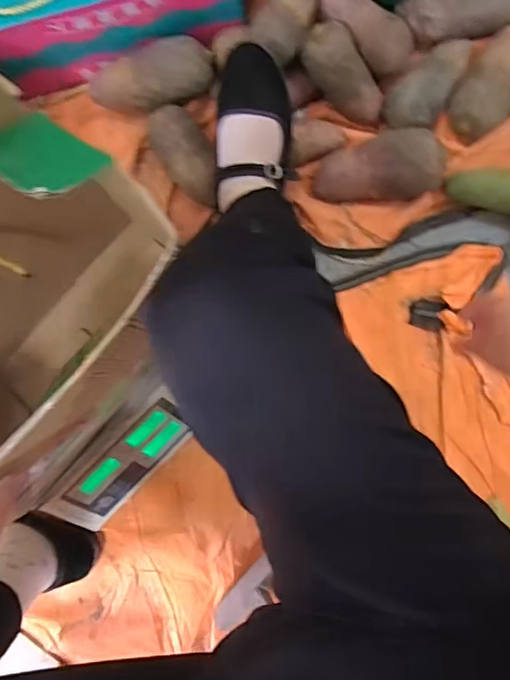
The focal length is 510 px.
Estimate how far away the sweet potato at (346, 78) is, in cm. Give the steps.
Edge pixels: (317, 23), (370, 123)
Physical size ≈ 14.7 cm
Apparent size = √((370 − 317)² + (123 − 23)²) = 113 px
Depth = focal length × physical size / apparent size = 510 × 14.7 / 113 = 66.3 cm
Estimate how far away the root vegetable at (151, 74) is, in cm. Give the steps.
Edge pixels: (90, 94), (212, 58)
Physical size ≈ 16.7 cm
Apparent size = √((212 − 90)² + (94 − 58)²) = 127 px
Depth = focal length × physical size / apparent size = 510 × 16.7 / 127 = 67.1 cm
